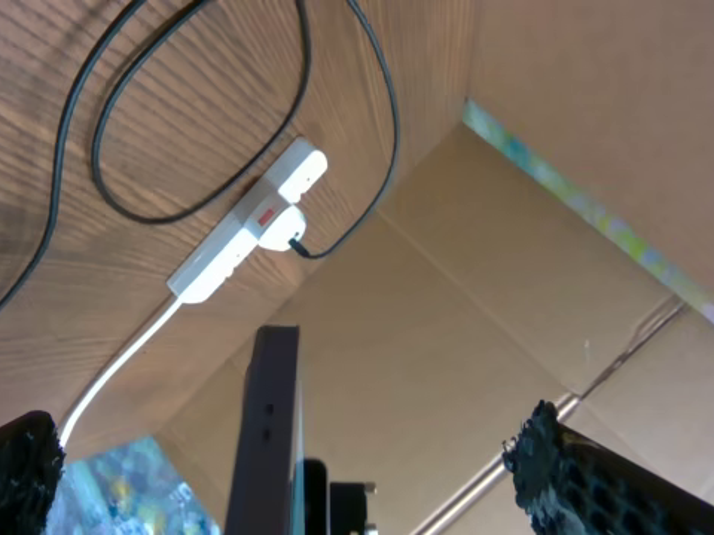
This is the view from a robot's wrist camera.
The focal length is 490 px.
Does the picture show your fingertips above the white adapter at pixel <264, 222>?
no

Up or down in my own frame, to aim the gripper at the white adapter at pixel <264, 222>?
down

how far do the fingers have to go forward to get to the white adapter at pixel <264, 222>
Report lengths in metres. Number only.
0.360

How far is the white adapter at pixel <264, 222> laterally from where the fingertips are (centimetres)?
3.2 left

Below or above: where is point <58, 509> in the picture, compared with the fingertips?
below

